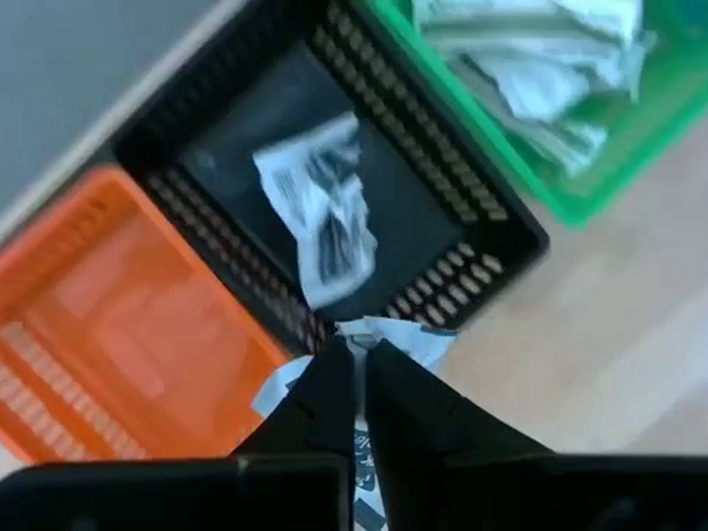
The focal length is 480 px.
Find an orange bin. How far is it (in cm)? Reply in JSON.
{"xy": [93, 347], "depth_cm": 24.6}
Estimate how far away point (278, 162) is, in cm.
22.3
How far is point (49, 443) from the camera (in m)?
0.21
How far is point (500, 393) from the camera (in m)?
0.27
